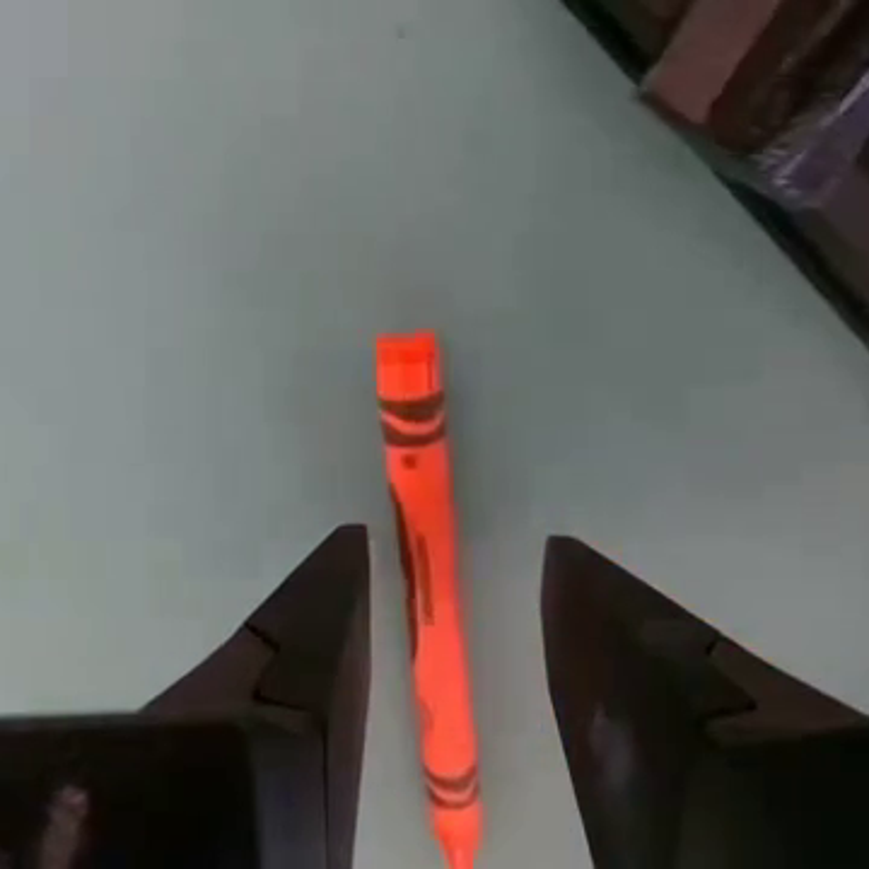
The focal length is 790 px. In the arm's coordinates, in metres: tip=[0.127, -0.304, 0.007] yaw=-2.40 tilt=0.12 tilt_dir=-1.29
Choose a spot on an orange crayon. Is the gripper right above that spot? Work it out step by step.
Orange crayon: at (411, 397)
Where the gripper would land: (456, 553)
Offset right in the image ≈ -0.007 m
Offset up in the image ≈ 0.024 m
Image right, in the arm's axes = (cos(yaw), sin(yaw)) = (cos(-2.40), sin(-2.40)) = (-0.737, -0.675)
Image up, in the arm's axes = (-sin(yaw), cos(yaw)) = (0.675, -0.737)
Move = offset right × image right + offset up × image up = -0.007 × (-0.737, -0.675) + 0.024 × (0.675, -0.737) = (0.021, -0.013) m
Goal = tip + move = (0.127, -0.304) + (0.021, -0.013) = (0.148, -0.317) m
Length of the move = √(0.021² + (-0.013)²) = 0.025 m
Lined up (within 0.02 m)? 0.025 ≥ 0.02, so no
